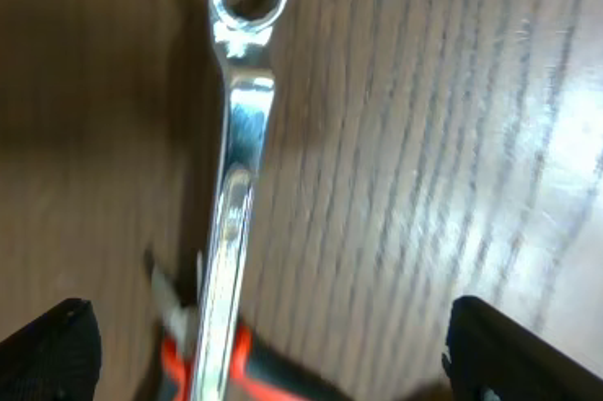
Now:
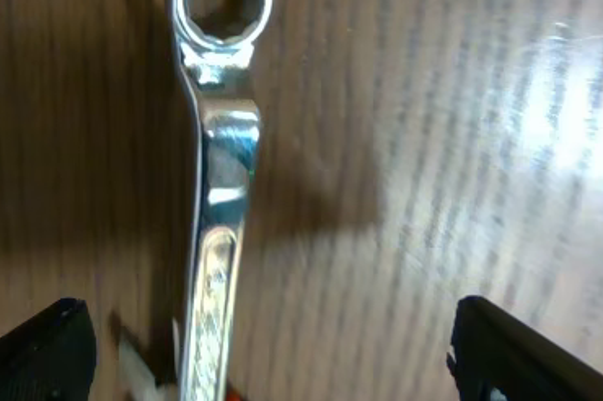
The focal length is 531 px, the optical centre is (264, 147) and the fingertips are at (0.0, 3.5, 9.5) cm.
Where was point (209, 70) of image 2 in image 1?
[235, 46]
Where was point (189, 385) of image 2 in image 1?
[206, 322]
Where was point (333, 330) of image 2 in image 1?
[330, 272]
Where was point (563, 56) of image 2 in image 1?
[527, 47]
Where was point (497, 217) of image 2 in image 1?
[471, 182]
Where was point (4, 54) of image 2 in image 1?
[75, 30]
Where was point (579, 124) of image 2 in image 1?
[540, 105]
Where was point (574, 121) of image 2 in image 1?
[536, 102]
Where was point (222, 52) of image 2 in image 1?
[247, 32]
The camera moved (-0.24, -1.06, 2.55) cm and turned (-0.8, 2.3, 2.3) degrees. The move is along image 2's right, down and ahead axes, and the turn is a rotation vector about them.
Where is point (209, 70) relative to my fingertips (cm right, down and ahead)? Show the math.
In image 1: (235, 46)
Lens distortion: small
Without the rotation = (235, 46) rotated by (0.8, -2.3, -2.3) degrees = (209, 40)
Shift in y = 40 - 70 = -30 px
Pixels from centre = 40 - 147 = -107 px
Depth = (focal length * move down - pixels from centre * move ahead) / shift = (531 * (-1.06) - (-107) * 2.55) / (-30) = (-562.86 - (-272.85)) / (-30) = -290.01 / (-30) = 9.7 cm
Right of the camera = (x - centre x) * depth / focal length = (209 - 264) * 9.7 / 531 = -1.0 cm
Down from the camera = (y - centre y) * depth / focal length = (70 - 147) * 9.7 / 531 = -1.4 cm
From the fingertips = (right, down, depth) - fingertips = (-1.0, -1.4, 9.7) - (0.0, 3.5, 9.5) = (-1.0, -4.9, 0.2) cm
Between the fingers? no
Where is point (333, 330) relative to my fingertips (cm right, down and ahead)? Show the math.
In image 1: (330, 272)
Lens distortion: small
Without the rotation = (330, 272) rotated by (0.8, -2.3, -2.3) degrees = (313, 261)
Shift in y = 261 - 330 = -69 px
Pixels from centre = 261 - 147 = 114 px
Depth = (focal length * move down - pixels from centre * move ahead) / shift = (531 * (-1.06) - 114 * 2.55) / (-69) = (-562.86 - 290.7) / (-69) = -853.56 / (-69) = 12.4 cm
Right of the camera = (x - centre x) * depth / focal length = (333 - 264) * 12.4 / 531 = 1.6 cm
Down from the camera = (y - centre y) * depth / focal length = (330 - 147) * 12.4 / 531 = 4.3 cm
From the fingertips = (right, down, depth) - fingertips = (1.6, 4.3, 12.4) - (0.0, 3.5, 9.5) = (1.6, 0.8, 2.9) cm
Between the fingers? no
